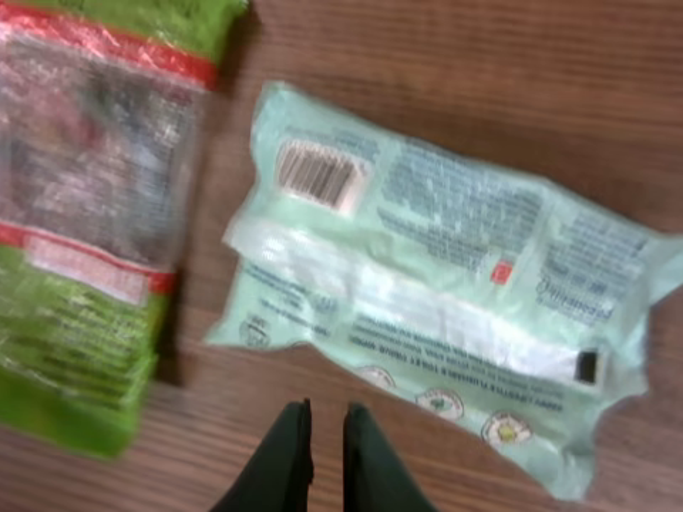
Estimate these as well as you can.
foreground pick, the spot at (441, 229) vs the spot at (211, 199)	spot at (441, 229)
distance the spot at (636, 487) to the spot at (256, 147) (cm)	16.4
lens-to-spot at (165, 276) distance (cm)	16.3
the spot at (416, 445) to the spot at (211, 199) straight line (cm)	11.3
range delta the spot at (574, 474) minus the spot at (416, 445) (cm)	-4.1
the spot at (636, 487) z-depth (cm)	15.2
